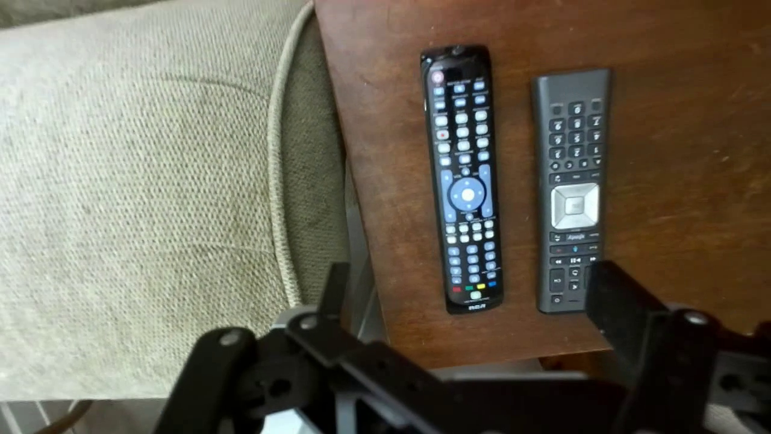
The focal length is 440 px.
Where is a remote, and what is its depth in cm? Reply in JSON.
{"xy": [465, 181], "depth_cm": 32.6}
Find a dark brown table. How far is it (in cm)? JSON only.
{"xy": [680, 199], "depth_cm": 34.3}
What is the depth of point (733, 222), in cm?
34.6
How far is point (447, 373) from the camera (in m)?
0.404
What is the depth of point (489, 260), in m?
0.349
